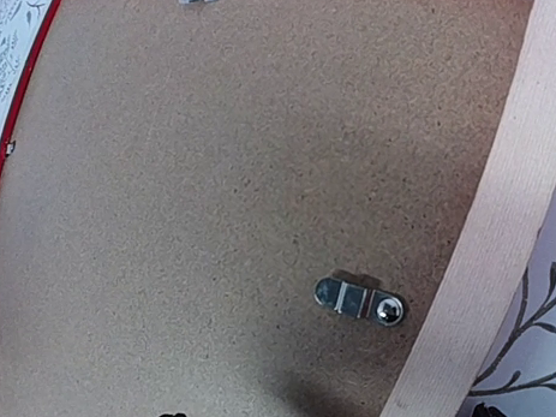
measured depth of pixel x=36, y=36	0.268 metres
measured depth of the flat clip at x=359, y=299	0.104 metres
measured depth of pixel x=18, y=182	0.245 metres
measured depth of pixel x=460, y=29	0.100 metres
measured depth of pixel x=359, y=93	0.115 metres
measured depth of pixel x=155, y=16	0.181 metres
